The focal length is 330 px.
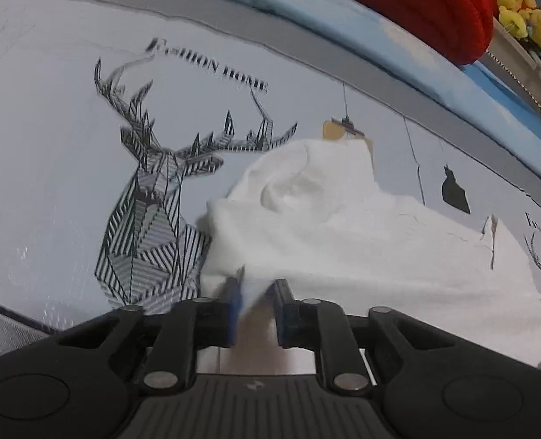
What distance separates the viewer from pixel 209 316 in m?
0.099

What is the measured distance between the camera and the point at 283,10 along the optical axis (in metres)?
0.369

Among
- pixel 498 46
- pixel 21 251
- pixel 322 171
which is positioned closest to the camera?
pixel 21 251

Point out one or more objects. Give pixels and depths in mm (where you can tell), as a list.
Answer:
- deer-print mat [27, 178]: 168 mm
- white garment [353, 230]

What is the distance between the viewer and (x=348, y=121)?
1.057 ft

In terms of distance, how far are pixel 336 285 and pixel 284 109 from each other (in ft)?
0.582

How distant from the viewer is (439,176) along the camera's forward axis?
0.355 meters

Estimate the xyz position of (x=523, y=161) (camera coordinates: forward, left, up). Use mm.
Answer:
(537, -553, 118)

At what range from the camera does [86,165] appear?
19.0 centimetres

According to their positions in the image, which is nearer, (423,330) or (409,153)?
(423,330)

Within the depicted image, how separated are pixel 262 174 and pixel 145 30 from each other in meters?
0.213

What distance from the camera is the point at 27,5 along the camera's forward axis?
0.224m

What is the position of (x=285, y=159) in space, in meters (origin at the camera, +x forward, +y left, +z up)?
(0.216, -0.010, 0.041)

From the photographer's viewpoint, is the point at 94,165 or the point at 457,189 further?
the point at 457,189

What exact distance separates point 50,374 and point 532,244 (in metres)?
0.600

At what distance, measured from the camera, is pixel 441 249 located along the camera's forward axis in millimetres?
291

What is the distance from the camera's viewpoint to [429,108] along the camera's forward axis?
0.432m

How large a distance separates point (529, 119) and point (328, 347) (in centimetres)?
115.2
